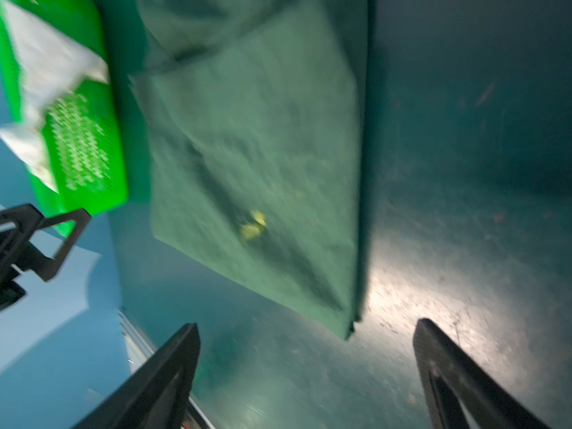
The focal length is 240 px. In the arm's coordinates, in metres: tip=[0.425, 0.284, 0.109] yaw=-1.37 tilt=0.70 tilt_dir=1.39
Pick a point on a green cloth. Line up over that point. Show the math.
Green cloth: pixel (251, 112)
Going straight down, the gripper lands at: (376, 254)
Error right in the image ≈ -0.098 m
Error up in the image ≈ 0.091 m
Image right, in the arm's axes = (cos(yaw), sin(yaw)) = (cos(-1.37), sin(-1.37)) = (0.199, -0.980)
Image up, in the arm's axes = (-sin(yaw), cos(yaw)) = (0.980, 0.199)
Move = error right × image right + error up × image up = -0.098 × (0.199, -0.980) + 0.091 × (0.980, 0.199) = (0.070, 0.114) m
Goal = tip + move = (0.425, 0.284) + (0.070, 0.114) = (0.495, 0.398) m
Length of the move = √(0.070² + 0.114²) = 0.134 m
Lined up already (within 0.02 m)? 0.134 ≥ 0.02, so no
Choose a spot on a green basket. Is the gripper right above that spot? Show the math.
Green basket: pixel (80, 131)
Going straight down, the gripper lands at: (376, 254)
Error right in the image ≈ -0.421 m
Error up in the image ≈ 0.083 m
Image right, in the arm's axes = (cos(yaw), sin(yaw)) = (cos(-1.37), sin(-1.37)) = (0.199, -0.980)
Image up, in the arm's axes = (-sin(yaw), cos(yaw)) = (0.980, 0.199)
Move = error right × image right + error up × image up = -0.421 × (0.199, -0.980) + 0.083 × (0.980, 0.199) = (-0.002, 0.429) m
Goal = tip + move = (0.425, 0.284) + (-0.002, 0.429) = (0.423, 0.713) m
Length of the move = √((-0.002)² + 0.429²) = 0.429 m
Lined up (within 0.02 m)? 0.429 ≥ 0.02, so no
